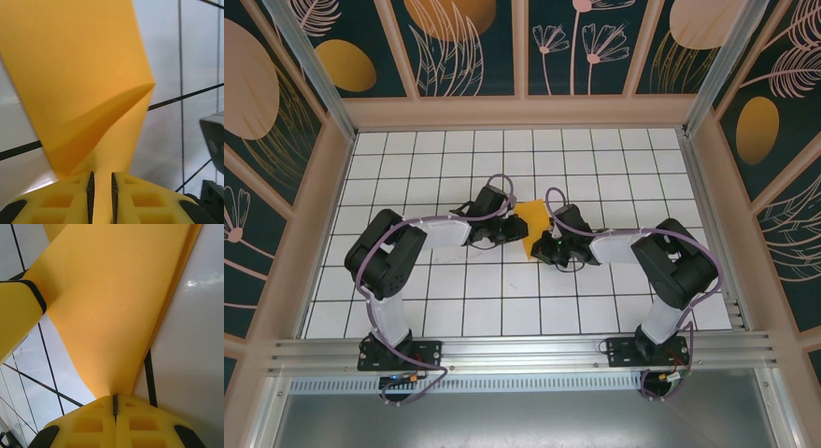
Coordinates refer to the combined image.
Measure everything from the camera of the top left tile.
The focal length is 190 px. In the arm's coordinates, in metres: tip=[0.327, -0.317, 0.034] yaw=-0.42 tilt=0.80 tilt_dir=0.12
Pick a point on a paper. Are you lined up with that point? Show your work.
Paper: at (78, 70)
Going straight down, the gripper lands at: (75, 166)
Offset right in the image ~ 0.003 m
Offset up in the image ~ 0.058 m
Image right, in the arm's axes = (cos(yaw), sin(yaw)) = (cos(-0.42), sin(-0.42)) = (0.913, -0.408)
Image up, in the arm's axes = (-sin(yaw), cos(yaw)) = (0.408, 0.913)
Move = offset right * image right + offset up * image up = 0.003 * (0.913, -0.408) + 0.058 * (0.408, 0.913) = (0.026, 0.052) m
New position = tip + move = (0.327, -0.317) + (0.026, 0.052) = (0.353, -0.265) m
Distance to move = sqrt(0.026**2 + 0.052**2) = 0.058 m
Lined up (within 0.02 m)? 0.058 >= 0.02, so no
